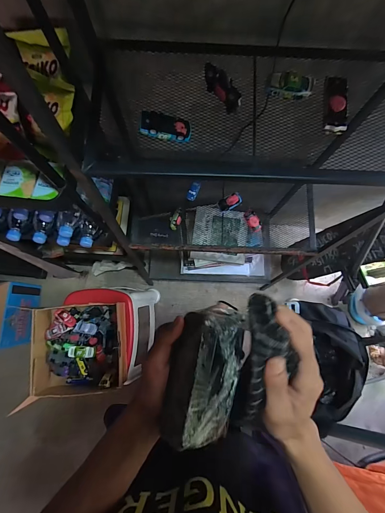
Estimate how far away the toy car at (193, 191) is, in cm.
80.4
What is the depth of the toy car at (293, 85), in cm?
43.4
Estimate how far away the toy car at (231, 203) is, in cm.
79.0
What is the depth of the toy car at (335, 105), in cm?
42.5
